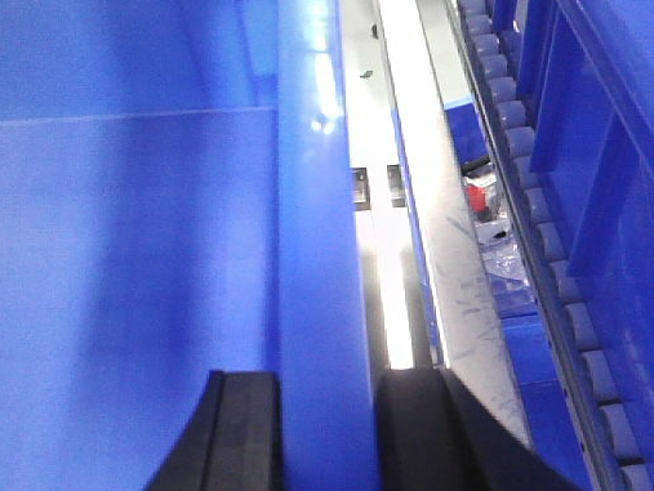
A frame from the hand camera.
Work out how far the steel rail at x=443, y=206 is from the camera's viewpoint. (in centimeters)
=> roughly 43.3 cm
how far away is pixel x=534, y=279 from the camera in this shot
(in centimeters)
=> roughly 44.3 cm
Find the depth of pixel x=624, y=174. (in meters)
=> roughly 0.325 m
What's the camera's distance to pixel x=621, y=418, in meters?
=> roughly 0.364 m
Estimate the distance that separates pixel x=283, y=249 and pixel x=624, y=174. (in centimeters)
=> roughly 24.8 cm
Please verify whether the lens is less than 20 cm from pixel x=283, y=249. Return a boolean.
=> true
